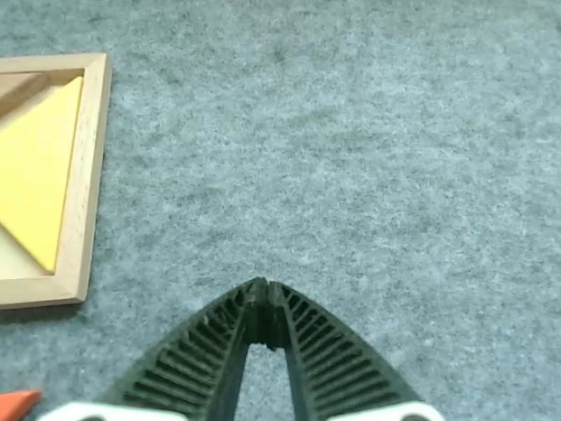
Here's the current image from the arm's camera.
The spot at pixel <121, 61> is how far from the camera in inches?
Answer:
8.4
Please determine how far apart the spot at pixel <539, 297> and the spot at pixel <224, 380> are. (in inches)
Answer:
5.4
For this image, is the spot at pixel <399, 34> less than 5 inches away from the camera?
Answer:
nope
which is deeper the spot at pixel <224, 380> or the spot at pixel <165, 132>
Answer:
spot at pixel <165, 132>
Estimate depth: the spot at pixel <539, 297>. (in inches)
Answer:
6.3
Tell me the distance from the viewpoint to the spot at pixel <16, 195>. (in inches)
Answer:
6.7
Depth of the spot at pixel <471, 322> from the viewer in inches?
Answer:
6.2
